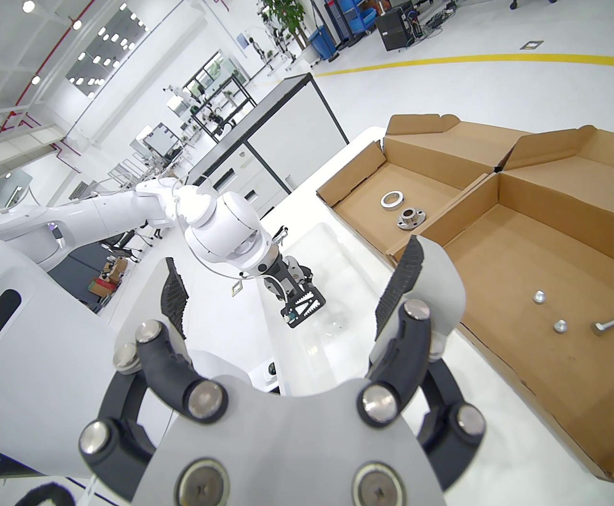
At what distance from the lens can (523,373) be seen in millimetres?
241

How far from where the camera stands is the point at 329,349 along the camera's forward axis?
415 mm

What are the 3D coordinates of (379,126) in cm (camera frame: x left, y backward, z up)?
(-81.1, -209.5, 112.5)

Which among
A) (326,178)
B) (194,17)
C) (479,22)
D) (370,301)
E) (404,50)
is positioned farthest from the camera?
(194,17)

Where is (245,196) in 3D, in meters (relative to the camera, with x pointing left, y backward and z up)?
(0.221, -1.057, 0.228)

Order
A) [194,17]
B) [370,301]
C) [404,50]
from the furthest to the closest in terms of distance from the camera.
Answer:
[194,17]
[404,50]
[370,301]

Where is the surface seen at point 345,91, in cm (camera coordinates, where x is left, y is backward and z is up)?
(-73.4, -313.3, 217.8)

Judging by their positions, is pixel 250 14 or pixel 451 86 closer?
pixel 451 86

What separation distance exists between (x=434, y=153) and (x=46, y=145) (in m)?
6.974

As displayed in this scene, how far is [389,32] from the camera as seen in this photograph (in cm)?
280.9

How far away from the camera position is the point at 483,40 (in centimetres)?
184.3

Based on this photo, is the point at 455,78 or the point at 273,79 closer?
the point at 455,78

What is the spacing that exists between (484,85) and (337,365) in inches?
88.84

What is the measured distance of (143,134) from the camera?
4981 millimetres

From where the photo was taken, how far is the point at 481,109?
1453 millimetres

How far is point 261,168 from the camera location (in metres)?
1.013

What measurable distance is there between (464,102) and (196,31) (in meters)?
5.312

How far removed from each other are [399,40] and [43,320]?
13.424 ft

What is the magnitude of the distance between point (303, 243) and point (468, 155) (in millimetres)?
413

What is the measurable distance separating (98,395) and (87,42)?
6.485m

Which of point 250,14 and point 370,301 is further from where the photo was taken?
point 250,14

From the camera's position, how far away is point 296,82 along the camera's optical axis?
2.964ft

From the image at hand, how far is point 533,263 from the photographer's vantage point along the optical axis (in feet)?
0.973
